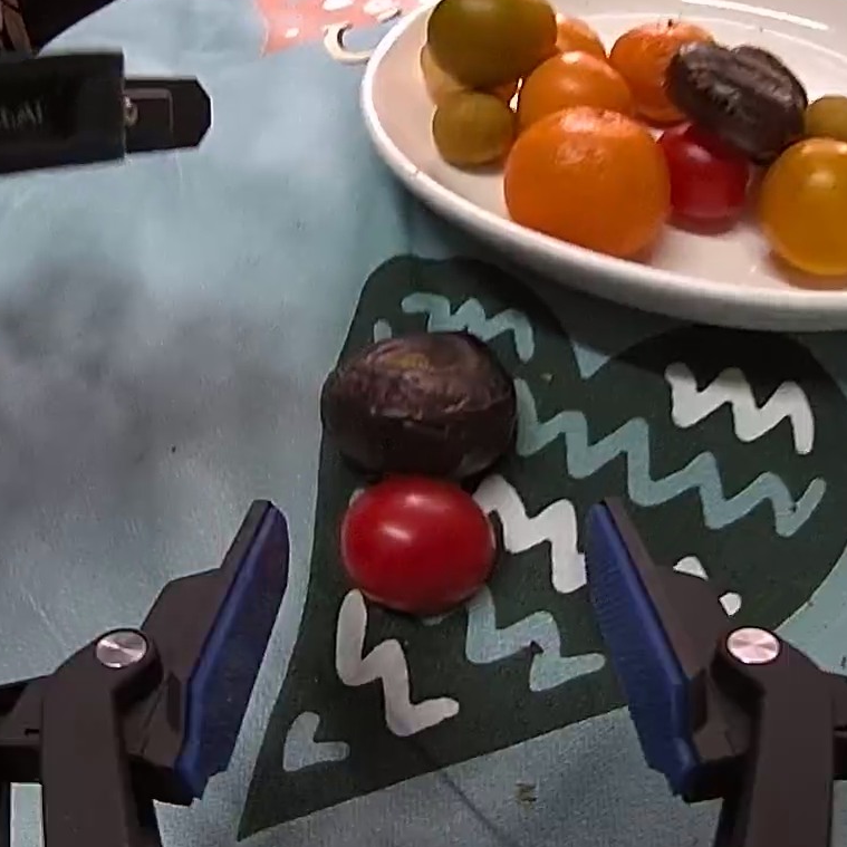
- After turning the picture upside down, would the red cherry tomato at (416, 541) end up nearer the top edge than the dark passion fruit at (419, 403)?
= yes
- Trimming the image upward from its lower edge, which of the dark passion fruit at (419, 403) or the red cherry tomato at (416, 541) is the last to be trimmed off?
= the dark passion fruit
